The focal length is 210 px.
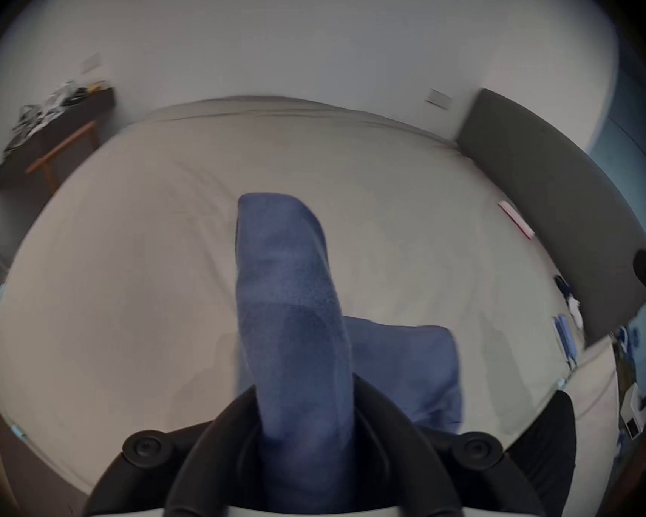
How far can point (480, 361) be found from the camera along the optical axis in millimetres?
282

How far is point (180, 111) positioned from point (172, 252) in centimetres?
98.6

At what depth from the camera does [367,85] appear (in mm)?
961

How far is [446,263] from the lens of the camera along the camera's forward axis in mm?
408

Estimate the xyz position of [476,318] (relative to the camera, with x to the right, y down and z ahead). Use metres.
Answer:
(0.298, 0.111, 0.337)

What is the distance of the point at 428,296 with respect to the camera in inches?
13.61

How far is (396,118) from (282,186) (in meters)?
1.143

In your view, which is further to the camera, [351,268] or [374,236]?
[374,236]

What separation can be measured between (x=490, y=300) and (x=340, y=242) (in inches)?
14.11

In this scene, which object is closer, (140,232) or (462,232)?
(140,232)

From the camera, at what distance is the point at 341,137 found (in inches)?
27.93

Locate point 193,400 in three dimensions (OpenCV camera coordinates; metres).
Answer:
(-0.149, 0.163, 0.180)

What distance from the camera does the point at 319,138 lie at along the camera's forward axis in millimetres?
666

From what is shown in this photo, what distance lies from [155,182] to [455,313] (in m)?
0.702

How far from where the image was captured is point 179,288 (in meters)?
0.261

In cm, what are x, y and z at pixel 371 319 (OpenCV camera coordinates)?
(7.0, 8.7, 29.7)

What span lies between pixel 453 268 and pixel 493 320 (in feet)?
0.474

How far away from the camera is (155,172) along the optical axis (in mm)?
415

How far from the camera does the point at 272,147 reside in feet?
1.855

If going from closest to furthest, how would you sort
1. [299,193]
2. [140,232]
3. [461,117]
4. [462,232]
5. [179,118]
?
[140,232], [299,193], [462,232], [179,118], [461,117]

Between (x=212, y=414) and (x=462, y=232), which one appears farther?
(x=462, y=232)

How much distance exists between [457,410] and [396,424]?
0.249 meters

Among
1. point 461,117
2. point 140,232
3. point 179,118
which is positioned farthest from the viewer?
point 461,117
